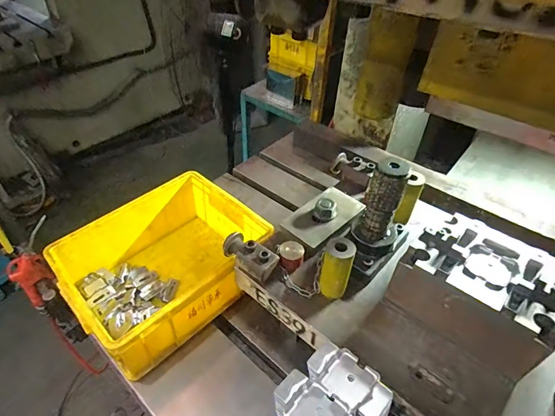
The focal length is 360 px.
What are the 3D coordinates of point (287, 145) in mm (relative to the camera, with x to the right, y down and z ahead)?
(27, -190, 1105)

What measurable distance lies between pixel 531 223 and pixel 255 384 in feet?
2.13

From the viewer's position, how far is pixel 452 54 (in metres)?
0.30

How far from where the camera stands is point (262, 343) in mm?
651

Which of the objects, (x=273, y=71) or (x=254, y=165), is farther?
(x=273, y=71)

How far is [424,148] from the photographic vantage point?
143.7 cm

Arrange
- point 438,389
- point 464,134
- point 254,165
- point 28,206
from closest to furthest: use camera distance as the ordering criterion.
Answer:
point 438,389
point 254,165
point 464,134
point 28,206

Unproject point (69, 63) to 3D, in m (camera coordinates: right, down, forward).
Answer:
(-1.339, -0.930, 2.200)

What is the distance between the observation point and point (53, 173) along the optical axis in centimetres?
240.0

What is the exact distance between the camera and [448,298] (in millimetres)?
484

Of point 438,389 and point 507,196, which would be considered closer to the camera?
point 438,389

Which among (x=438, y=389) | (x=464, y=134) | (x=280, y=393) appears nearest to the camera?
(x=280, y=393)

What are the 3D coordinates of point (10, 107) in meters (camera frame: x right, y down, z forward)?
(-1.754, -0.661, 2.212)

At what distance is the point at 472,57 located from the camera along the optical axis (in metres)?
0.29

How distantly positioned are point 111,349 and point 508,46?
1.792ft

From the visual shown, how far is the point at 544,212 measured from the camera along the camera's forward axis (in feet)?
3.48

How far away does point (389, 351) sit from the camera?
19.76 inches

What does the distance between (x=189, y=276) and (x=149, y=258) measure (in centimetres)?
10.3

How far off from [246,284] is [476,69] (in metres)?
0.43

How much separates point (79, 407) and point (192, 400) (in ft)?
4.22

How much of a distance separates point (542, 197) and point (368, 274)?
31.57 inches

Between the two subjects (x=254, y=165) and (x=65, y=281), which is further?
(x=254, y=165)

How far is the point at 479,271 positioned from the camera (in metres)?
0.49
